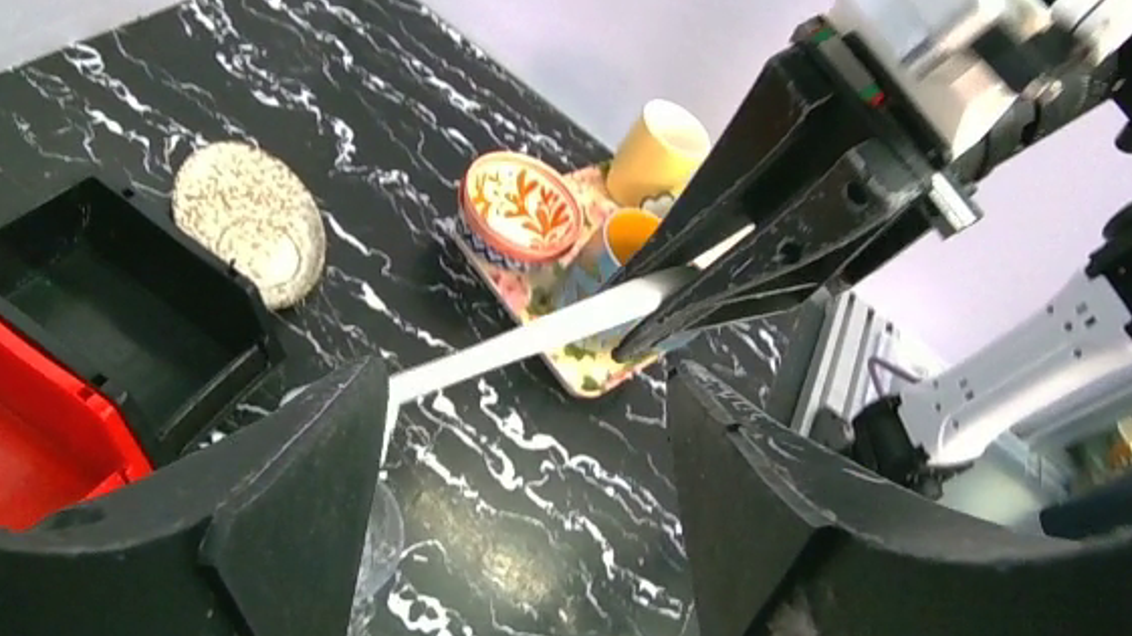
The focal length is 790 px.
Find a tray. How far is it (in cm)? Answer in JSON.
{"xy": [91, 275], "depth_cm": 56.0}
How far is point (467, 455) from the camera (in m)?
0.615
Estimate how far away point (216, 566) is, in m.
0.072
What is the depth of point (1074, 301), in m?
0.520
